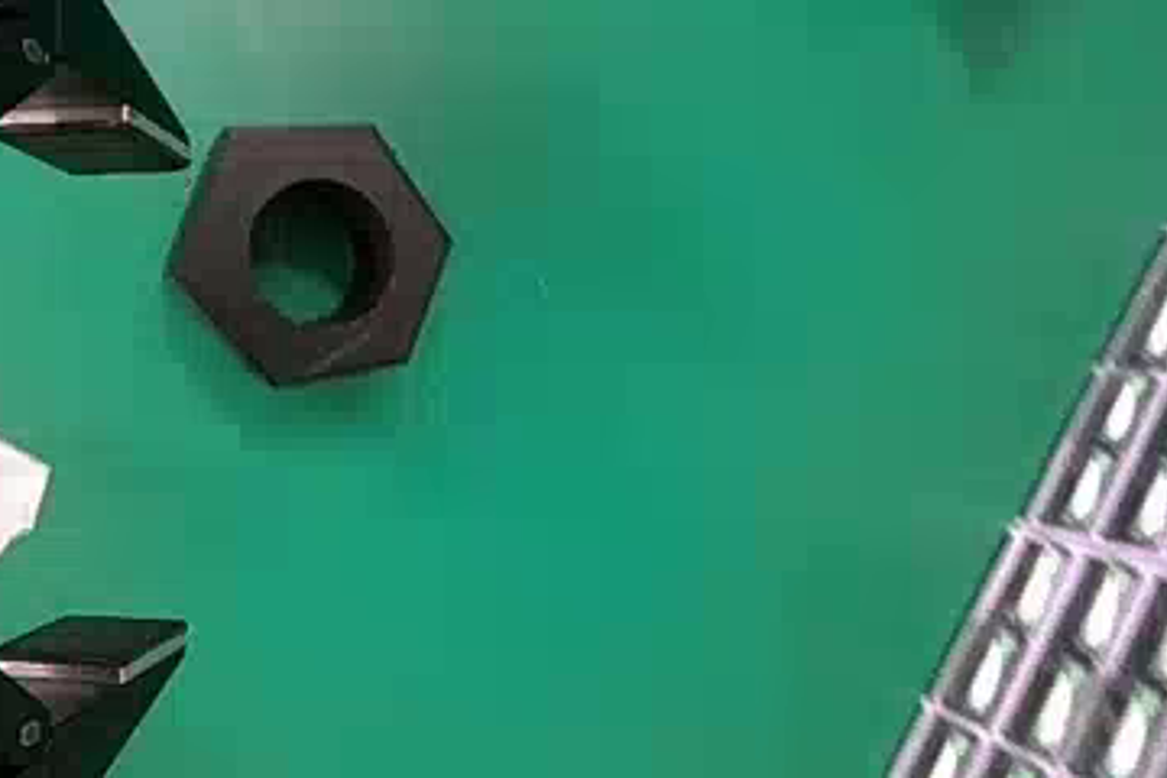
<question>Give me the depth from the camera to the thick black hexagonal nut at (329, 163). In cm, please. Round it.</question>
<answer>Roughly 24 cm from the viewpoint.</answer>
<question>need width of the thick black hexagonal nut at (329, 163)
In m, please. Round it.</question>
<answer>Just about 0.09 m.</answer>
